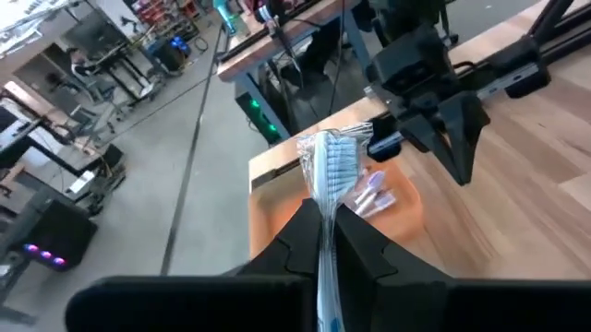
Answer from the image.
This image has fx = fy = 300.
Q1. how far away is the wrapped blue-white toothbrush at (330, 161) from the camera in this shot
Tell me briefly.
A1. It's roughly 0.11 meters from the lens.

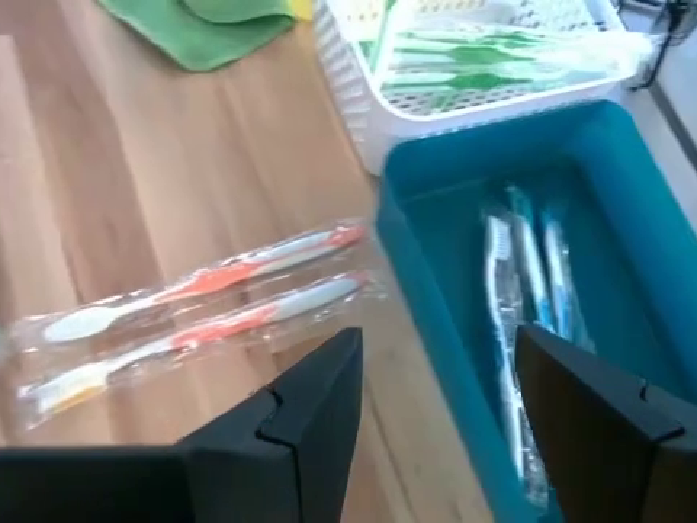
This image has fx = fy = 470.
Q2. how far away is the blue bin at (612, 262) from the camera in this shot
Tell me briefly.
A2. It's roughly 0.33 meters from the lens.

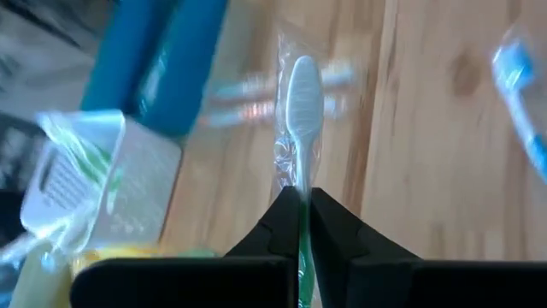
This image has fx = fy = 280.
Q3. how far away is the wrapped toothbrush at (301, 95) from the camera in this shot
Tell me briefly.
A3. It's roughly 0.11 meters from the lens.

